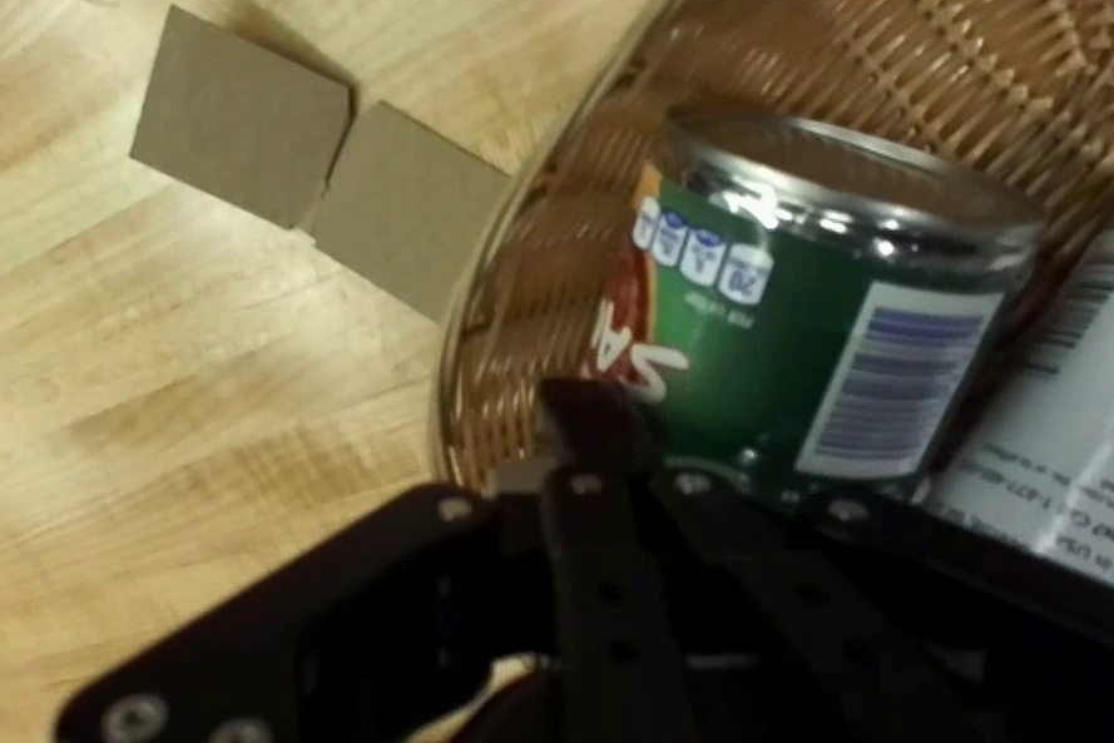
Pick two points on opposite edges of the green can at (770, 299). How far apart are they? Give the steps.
Real span ≈ 6.0 cm
Opposite edges: (633, 249), (972, 373)
Apparent span = √((972 − 633)² + (373 − 249)²) = 361 px
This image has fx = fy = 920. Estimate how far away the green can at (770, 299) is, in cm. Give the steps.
Depth = focal length × real span ÷ apparent span = 920 × 6.0 ÷ 361 = 15.3 cm
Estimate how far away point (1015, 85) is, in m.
0.180
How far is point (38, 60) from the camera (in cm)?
25.8
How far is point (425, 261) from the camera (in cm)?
24.2
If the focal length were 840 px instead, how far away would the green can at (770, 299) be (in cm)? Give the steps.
Depth = focal length × real span ÷ apparent span = 840 × 6.0 ÷ 361 = 14.0 cm
